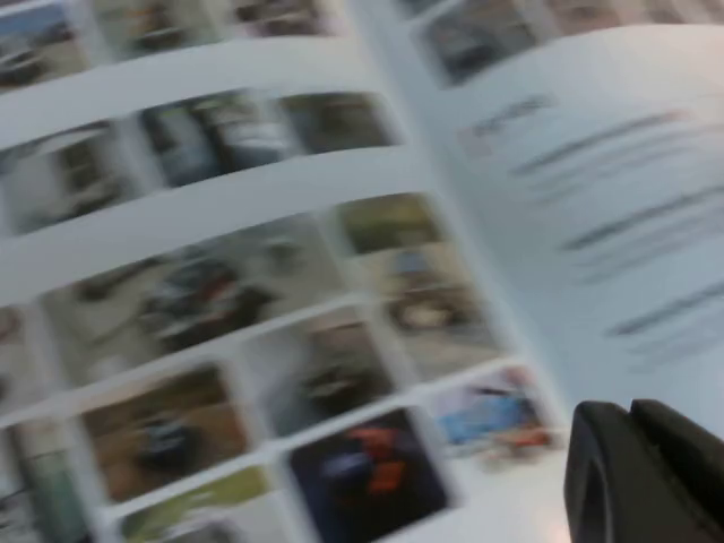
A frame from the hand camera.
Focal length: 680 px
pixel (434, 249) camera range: 0.242 metres
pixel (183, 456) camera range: 0.195 metres
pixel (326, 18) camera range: 0.278 metres
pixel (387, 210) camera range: 0.244 metres
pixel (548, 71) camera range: 0.275 metres
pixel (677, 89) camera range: 0.269 metres
